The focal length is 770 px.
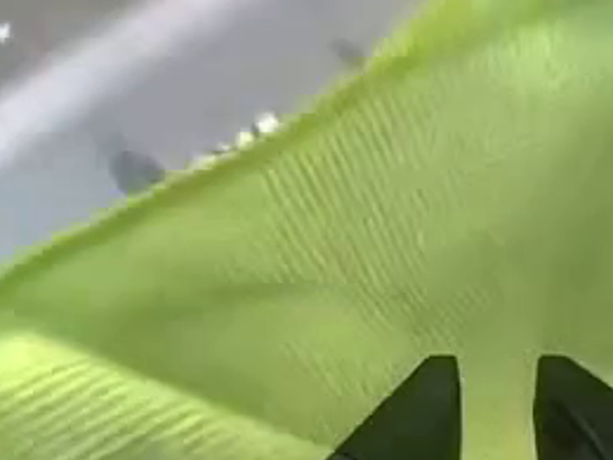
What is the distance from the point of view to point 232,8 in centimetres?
30.0

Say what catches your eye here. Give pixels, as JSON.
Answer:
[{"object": "lime towel", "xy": [380, 279]}]

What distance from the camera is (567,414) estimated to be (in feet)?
0.272

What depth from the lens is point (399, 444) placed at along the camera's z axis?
75 mm

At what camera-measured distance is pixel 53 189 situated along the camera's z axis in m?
0.303

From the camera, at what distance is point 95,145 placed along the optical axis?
0.304 meters

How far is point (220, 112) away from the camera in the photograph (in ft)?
0.950

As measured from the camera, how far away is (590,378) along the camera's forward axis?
0.091m

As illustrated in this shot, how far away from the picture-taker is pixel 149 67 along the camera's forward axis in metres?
0.307
